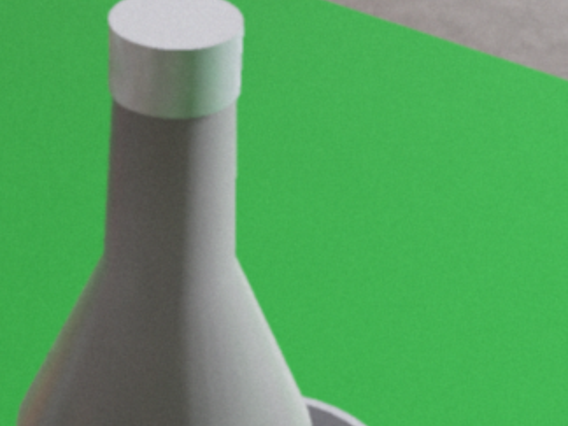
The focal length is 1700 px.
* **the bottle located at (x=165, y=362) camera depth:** 39.9 cm
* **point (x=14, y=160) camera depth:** 90.6 cm
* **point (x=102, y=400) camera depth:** 40.4 cm
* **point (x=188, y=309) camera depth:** 39.8 cm
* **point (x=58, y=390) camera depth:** 41.3 cm
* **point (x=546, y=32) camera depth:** 274.3 cm
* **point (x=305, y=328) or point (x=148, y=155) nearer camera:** Point (x=148, y=155)
